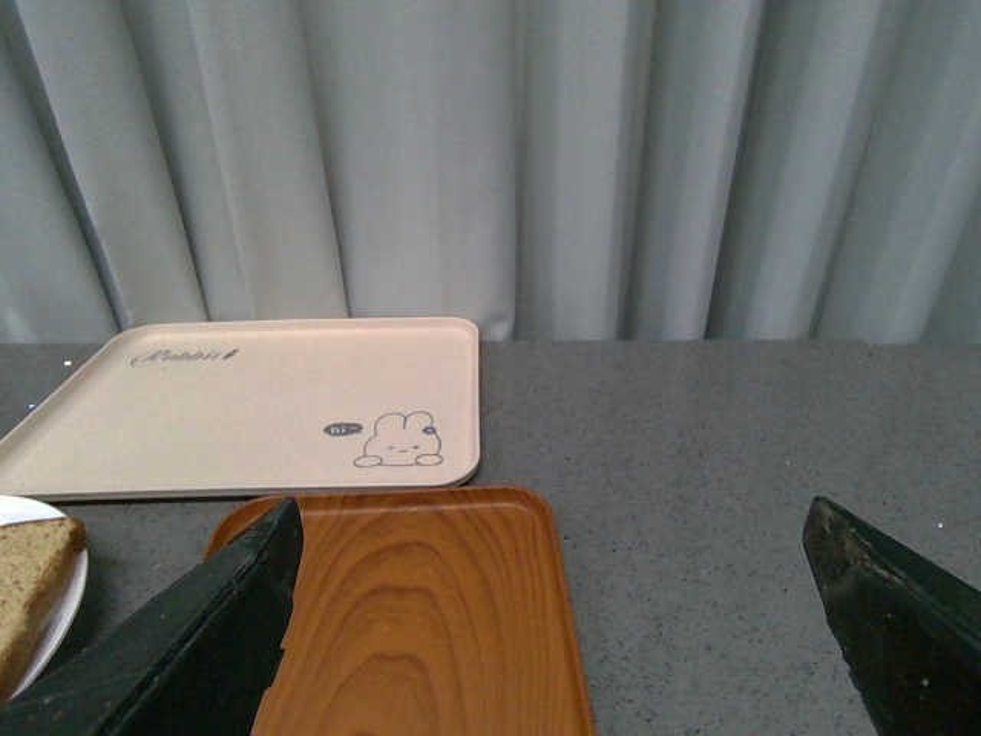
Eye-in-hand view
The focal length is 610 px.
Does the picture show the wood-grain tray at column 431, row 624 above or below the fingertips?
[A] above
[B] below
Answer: B
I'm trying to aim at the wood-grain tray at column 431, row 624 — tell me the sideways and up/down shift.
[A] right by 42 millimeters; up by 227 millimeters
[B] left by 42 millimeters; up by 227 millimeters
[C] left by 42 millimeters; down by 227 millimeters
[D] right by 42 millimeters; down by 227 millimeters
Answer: C
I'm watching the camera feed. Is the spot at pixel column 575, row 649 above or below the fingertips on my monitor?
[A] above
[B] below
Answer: B
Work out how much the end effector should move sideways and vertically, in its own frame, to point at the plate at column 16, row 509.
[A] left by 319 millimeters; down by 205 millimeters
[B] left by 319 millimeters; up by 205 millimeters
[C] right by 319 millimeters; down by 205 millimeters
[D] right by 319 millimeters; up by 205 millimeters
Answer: A
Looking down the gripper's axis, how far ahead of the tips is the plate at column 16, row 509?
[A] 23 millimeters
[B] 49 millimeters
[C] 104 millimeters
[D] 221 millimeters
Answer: D
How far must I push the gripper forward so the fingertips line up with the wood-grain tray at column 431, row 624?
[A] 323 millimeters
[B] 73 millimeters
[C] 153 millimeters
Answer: C
